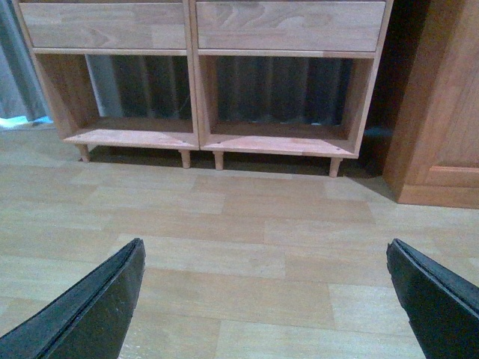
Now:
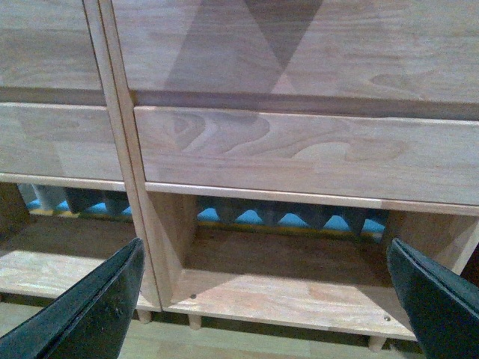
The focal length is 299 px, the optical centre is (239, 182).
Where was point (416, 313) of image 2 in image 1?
on the gripper
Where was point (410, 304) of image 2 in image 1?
on the gripper
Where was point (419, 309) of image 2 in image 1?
on the gripper
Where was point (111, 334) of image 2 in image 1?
on the gripper
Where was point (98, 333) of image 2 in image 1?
on the gripper
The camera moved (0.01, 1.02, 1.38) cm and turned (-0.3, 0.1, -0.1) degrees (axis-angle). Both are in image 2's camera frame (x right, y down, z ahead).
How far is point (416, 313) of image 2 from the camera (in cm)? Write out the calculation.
Match in image 1: it moves with the camera, so can't triangulate
Depth: about 8.7 cm
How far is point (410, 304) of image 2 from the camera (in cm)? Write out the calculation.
Match in image 1: it moves with the camera, so can't triangulate
Depth: about 8.9 cm
